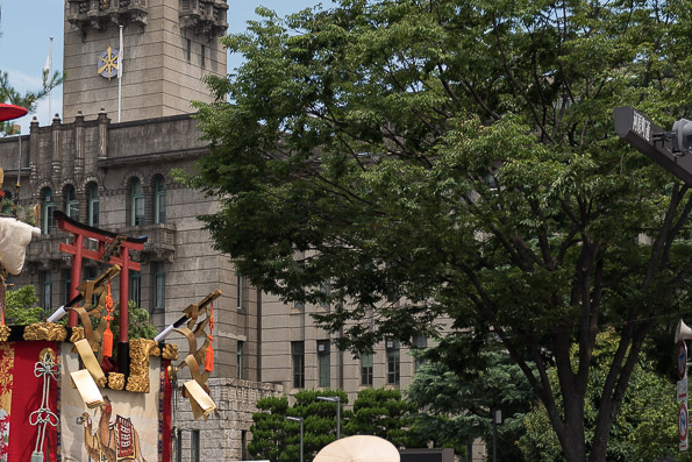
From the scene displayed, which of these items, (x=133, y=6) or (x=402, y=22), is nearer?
(x=402, y=22)

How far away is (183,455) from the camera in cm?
6062

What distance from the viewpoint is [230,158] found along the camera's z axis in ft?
77.7

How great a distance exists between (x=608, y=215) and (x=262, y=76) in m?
5.74

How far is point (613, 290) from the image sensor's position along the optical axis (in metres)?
24.4

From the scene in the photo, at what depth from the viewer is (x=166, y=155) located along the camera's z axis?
2471 inches

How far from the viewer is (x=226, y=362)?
62034 millimetres

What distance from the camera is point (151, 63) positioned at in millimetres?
76801

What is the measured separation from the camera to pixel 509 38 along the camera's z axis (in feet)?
73.5

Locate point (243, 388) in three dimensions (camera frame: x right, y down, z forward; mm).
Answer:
(-4229, 6487, 60762)

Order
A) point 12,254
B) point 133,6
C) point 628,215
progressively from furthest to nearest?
point 133,6 → point 628,215 → point 12,254

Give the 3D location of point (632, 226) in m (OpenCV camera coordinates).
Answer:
(4.24, -0.06, 22.13)

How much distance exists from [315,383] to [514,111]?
4098 cm

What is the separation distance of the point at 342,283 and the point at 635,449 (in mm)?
21946

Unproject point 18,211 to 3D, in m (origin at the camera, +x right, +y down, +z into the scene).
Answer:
(-4.03, -0.24, 18.06)

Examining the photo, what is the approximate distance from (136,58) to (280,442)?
27.0 m

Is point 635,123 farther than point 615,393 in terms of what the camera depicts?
No

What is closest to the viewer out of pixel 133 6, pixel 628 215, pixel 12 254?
pixel 12 254

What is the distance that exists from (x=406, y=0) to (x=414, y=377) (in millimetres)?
33002

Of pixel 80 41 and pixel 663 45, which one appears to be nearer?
pixel 663 45

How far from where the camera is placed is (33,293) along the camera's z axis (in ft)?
165

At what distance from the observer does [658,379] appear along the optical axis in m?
43.5

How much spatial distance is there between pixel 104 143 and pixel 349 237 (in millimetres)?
42786
